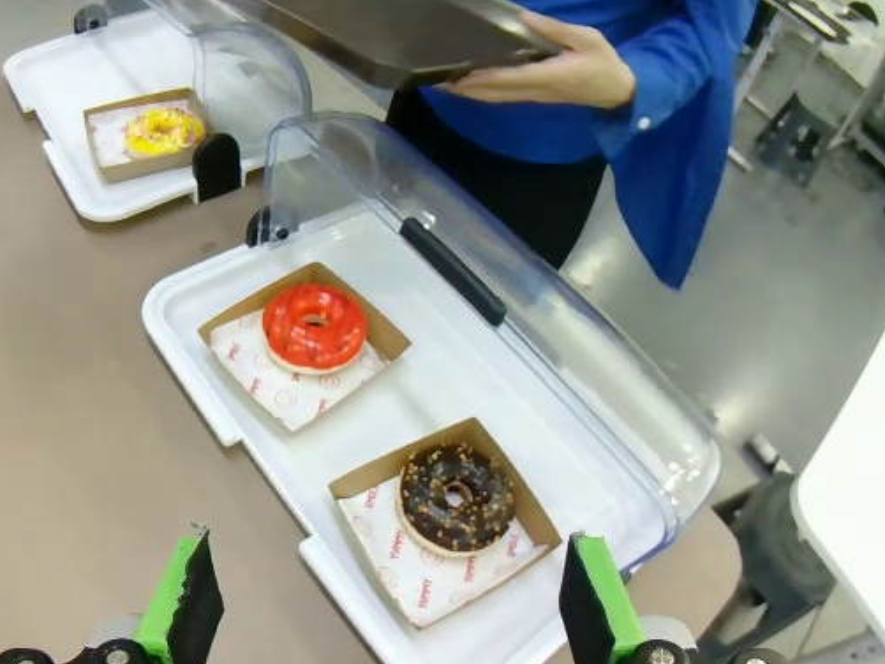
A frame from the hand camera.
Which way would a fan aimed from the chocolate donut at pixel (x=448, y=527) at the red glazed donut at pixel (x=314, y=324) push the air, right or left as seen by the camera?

left

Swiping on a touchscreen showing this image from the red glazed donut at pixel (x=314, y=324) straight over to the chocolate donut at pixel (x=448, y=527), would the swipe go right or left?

right

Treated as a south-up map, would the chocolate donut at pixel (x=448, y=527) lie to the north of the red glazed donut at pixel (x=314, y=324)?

yes

